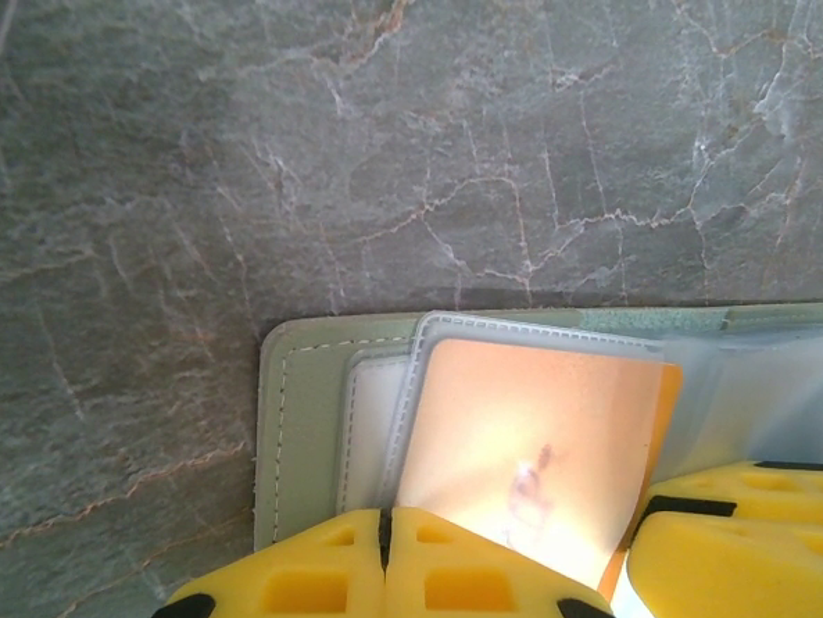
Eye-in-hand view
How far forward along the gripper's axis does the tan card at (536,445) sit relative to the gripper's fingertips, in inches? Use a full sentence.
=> Projected onto the approach axis, the distance from the fingertips to the tan card at (536,445) comes to 0.5 inches.
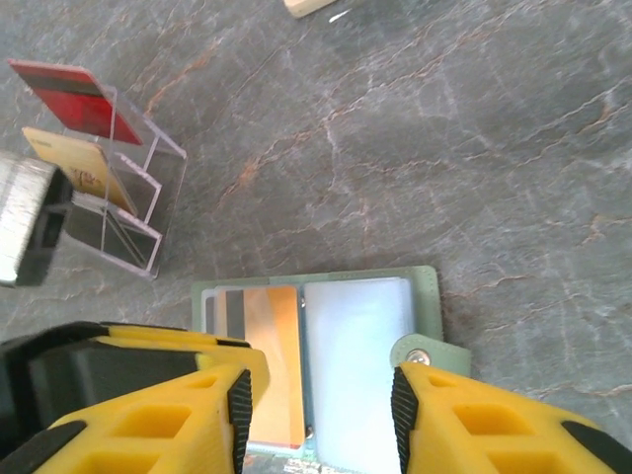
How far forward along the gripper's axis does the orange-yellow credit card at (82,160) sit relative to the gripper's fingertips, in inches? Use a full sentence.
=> Projected onto the approach axis, the distance from the fingertips to the orange-yellow credit card at (82,160) comes to 7.0 inches.
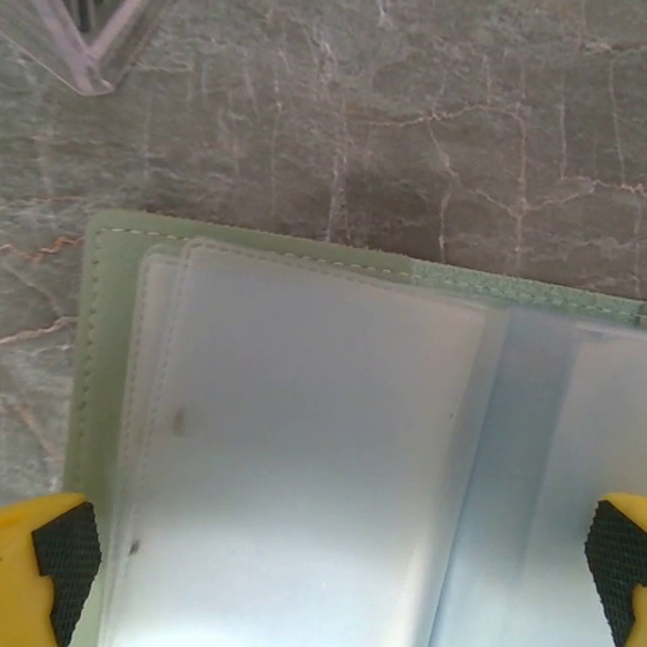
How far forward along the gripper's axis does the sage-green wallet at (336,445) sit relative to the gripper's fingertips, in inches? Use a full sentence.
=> Projected onto the approach axis, the distance from the fingertips to the sage-green wallet at (336,445) comes to 0.4 inches.
